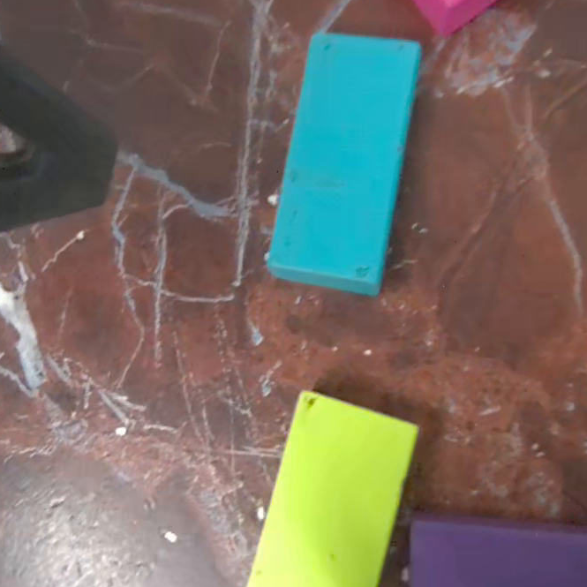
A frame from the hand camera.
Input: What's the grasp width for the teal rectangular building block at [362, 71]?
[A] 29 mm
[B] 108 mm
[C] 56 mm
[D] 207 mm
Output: A
